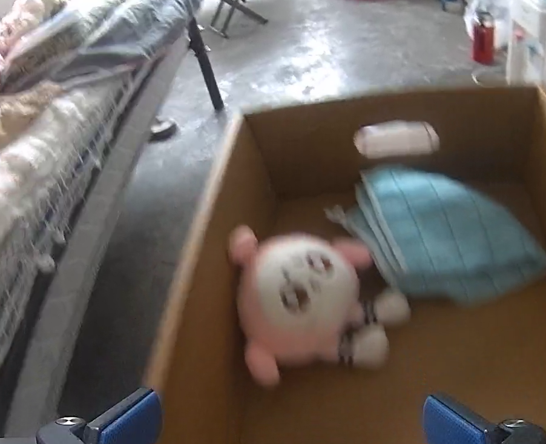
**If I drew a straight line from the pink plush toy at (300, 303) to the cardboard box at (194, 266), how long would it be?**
about 3.1 inches

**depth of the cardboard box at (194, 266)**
about 10.7 inches

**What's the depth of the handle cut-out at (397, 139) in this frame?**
about 15.4 inches

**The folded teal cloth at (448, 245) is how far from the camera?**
about 13.6 inches

